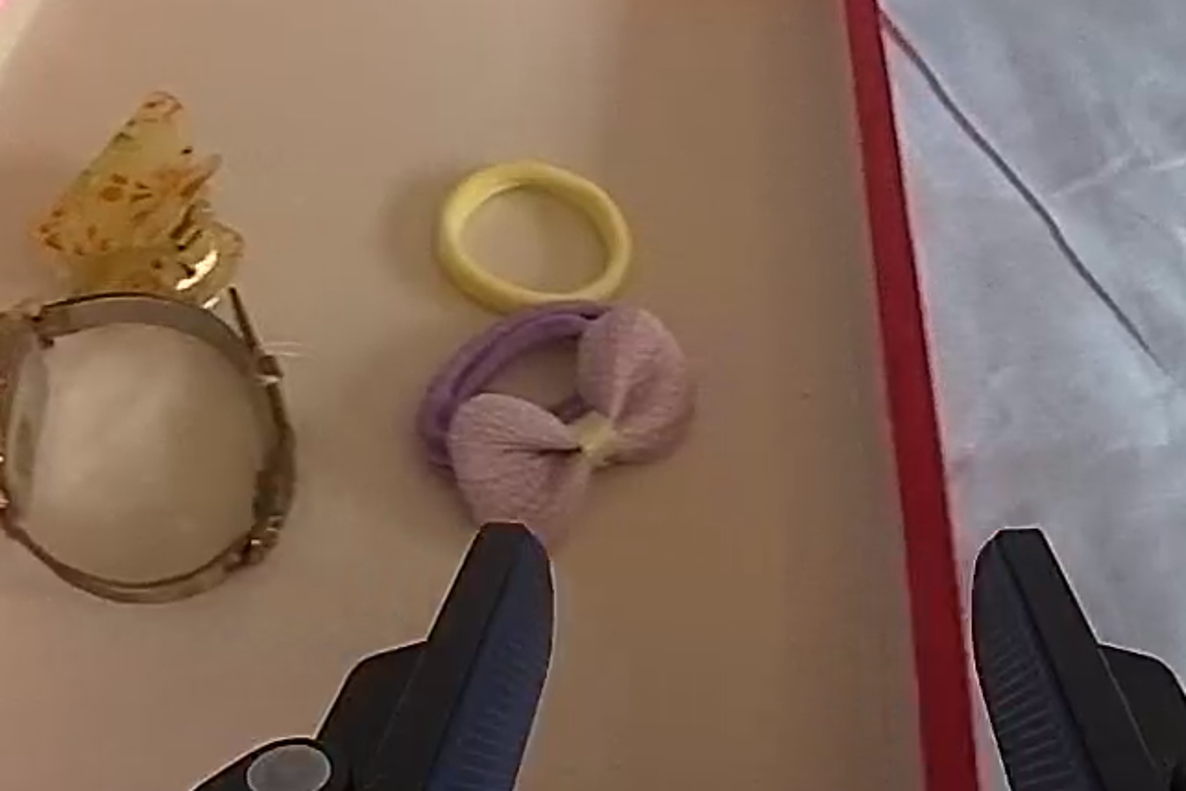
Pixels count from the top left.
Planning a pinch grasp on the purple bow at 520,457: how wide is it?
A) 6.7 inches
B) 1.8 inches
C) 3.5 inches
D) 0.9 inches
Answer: B
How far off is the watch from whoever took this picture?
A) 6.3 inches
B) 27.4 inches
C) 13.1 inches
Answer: A
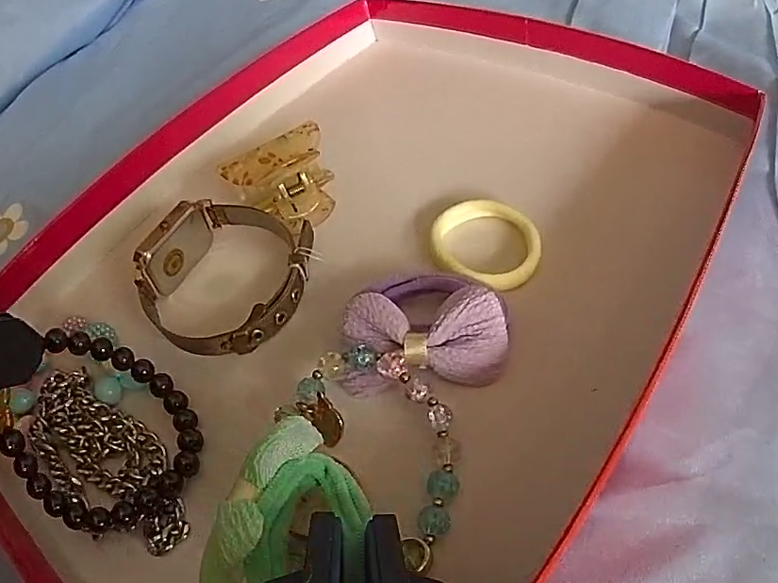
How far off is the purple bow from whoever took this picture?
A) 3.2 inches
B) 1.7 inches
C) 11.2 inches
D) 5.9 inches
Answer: D
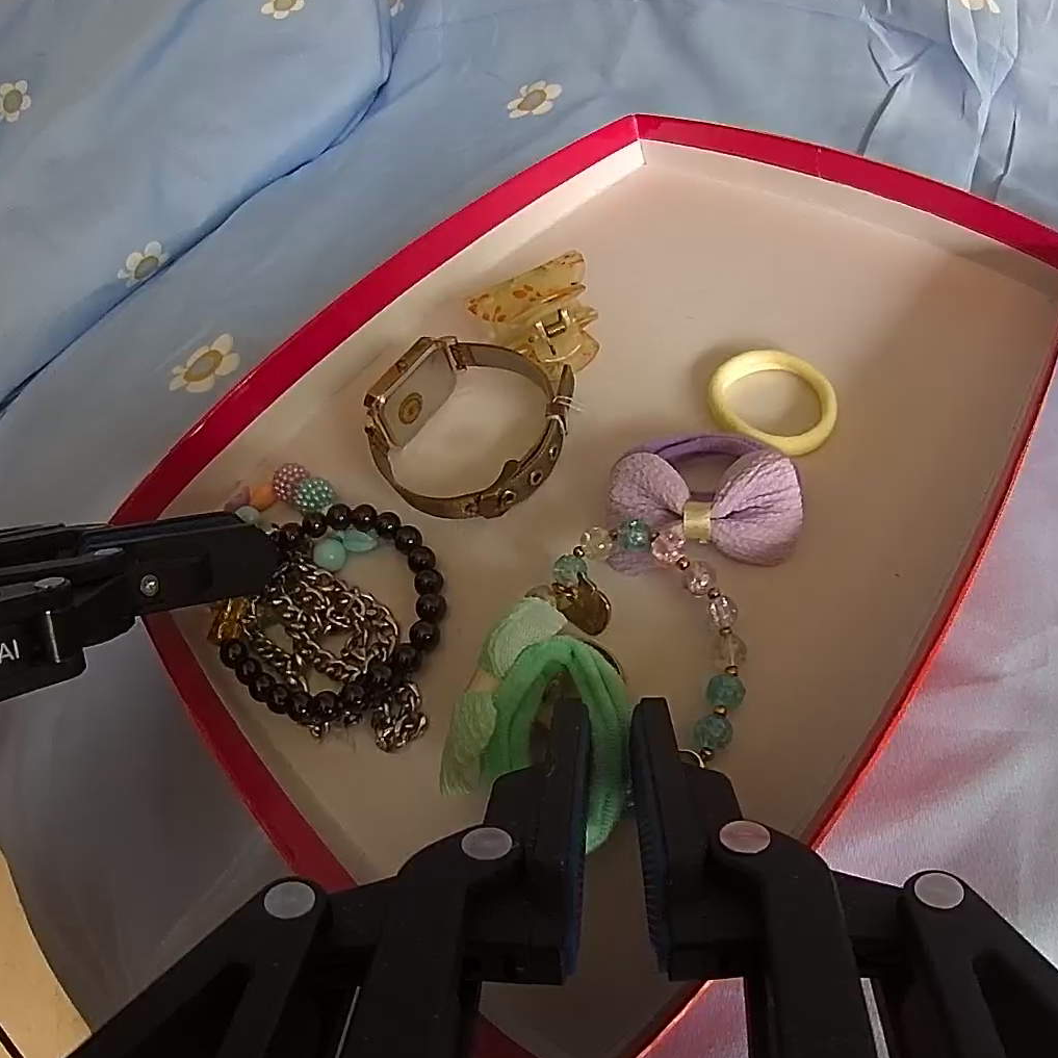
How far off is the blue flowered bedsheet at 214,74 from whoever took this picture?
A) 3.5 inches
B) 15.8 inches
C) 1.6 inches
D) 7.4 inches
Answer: B
